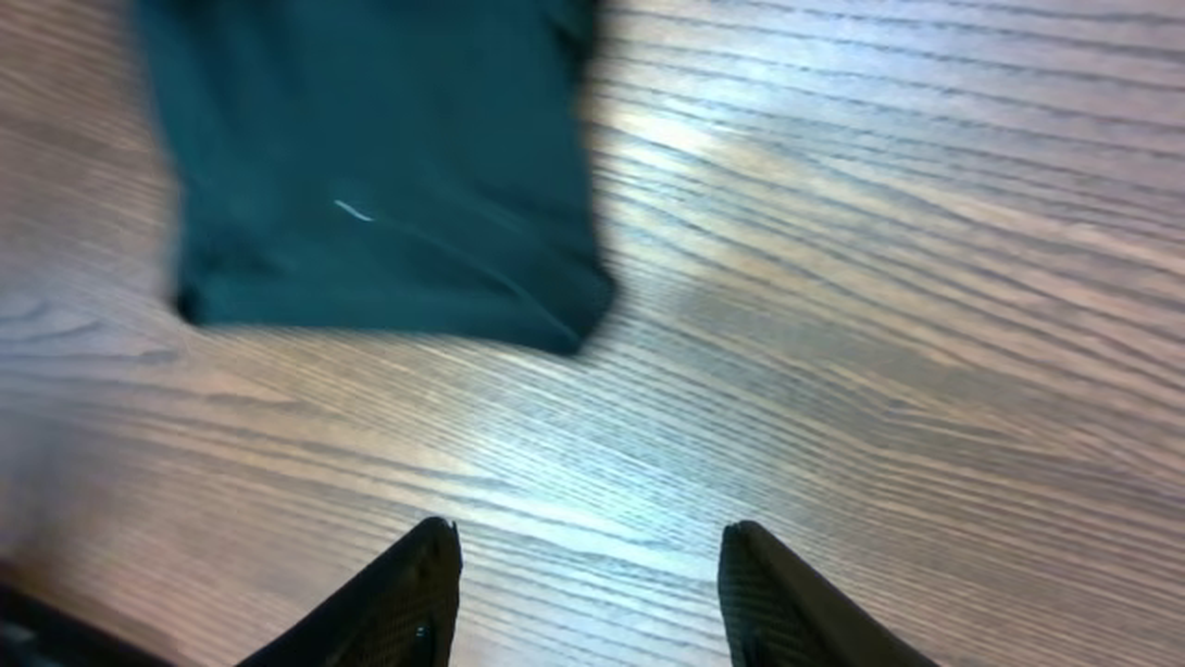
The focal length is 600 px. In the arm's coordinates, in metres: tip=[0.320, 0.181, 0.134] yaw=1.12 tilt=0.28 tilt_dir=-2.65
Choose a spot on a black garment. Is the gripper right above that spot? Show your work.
Black garment: pixel (373, 126)
Going straight down, the gripper lands at: (674, 327)
Offset right in the picture ~ -0.121 m
Offset up in the picture ~ 0.074 m
Picture right, in the arm's axes = (cos(yaw), sin(yaw)) = (cos(1.12), sin(1.12)) = (0.436, 0.900)
Picture up, in the arm's axes = (-sin(yaw), cos(yaw)) = (-0.900, 0.436)
Move = offset right * picture right + offset up * picture up = -0.121 * (0.436, 0.900) + 0.074 * (-0.900, 0.436) = (-0.119, -0.077) m
Goal = tip + move = (0.320, 0.181) + (-0.119, -0.077) = (0.201, 0.104) m
Distance to move = sqrt((-0.119)**2 + (-0.077)**2) = 0.142 m
Lined up (within 0.02 m)? 0.142 >= 0.02, so no
